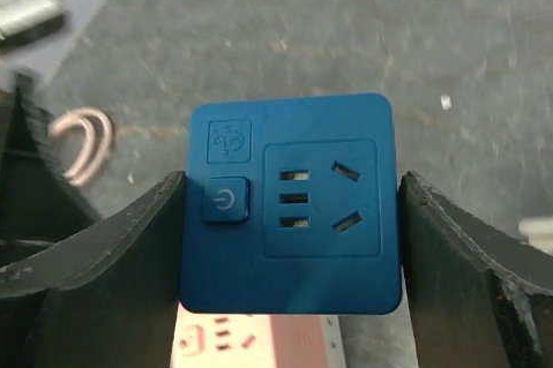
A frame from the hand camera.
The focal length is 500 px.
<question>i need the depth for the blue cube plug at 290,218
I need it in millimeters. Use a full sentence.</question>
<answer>The camera sees the blue cube plug at 290,218 at a depth of 128 millimeters.</answer>
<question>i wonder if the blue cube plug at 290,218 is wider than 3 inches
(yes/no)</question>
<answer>no</answer>
